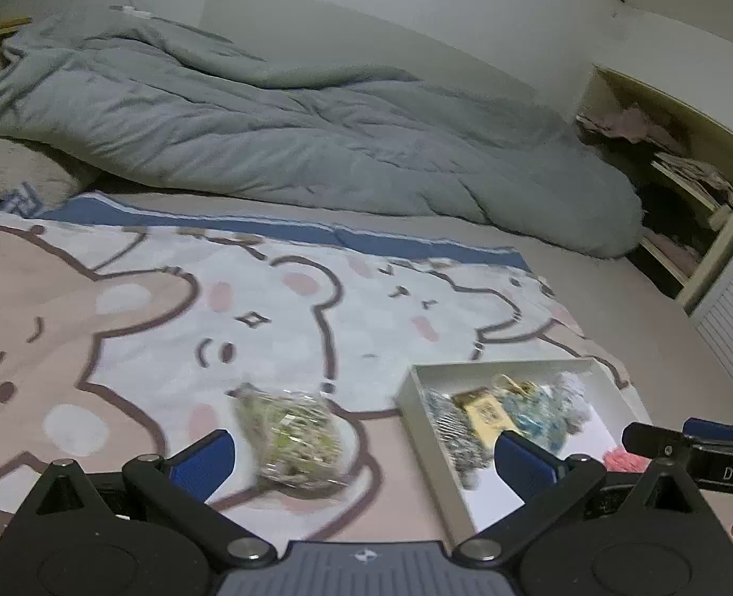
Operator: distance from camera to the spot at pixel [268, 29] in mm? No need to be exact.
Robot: 916
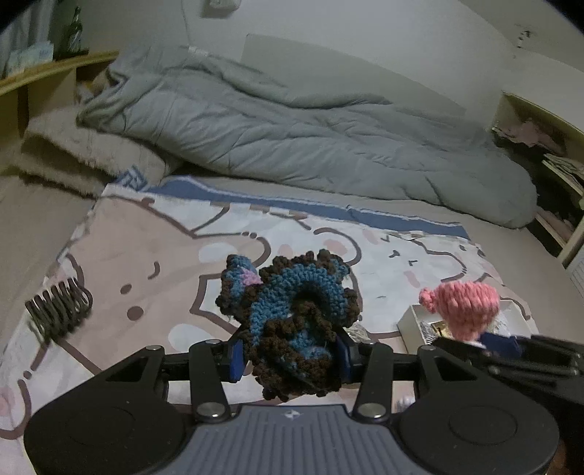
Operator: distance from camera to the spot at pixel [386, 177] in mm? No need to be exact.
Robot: 760
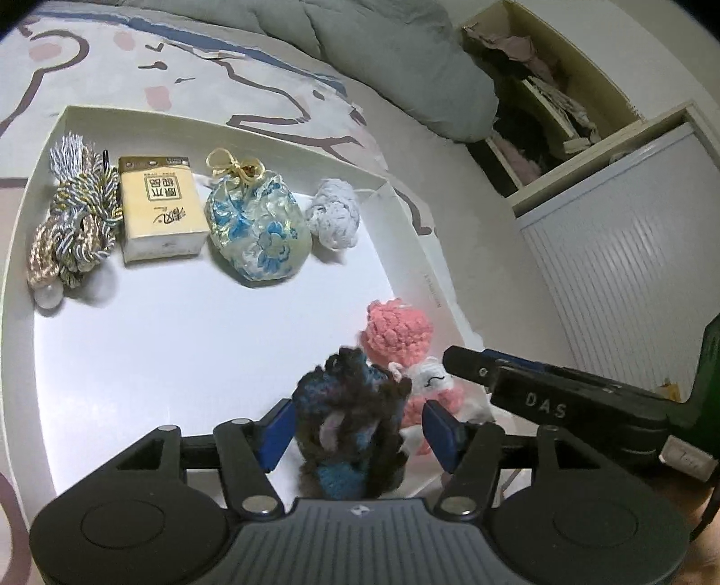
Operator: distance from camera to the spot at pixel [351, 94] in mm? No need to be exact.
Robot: 551
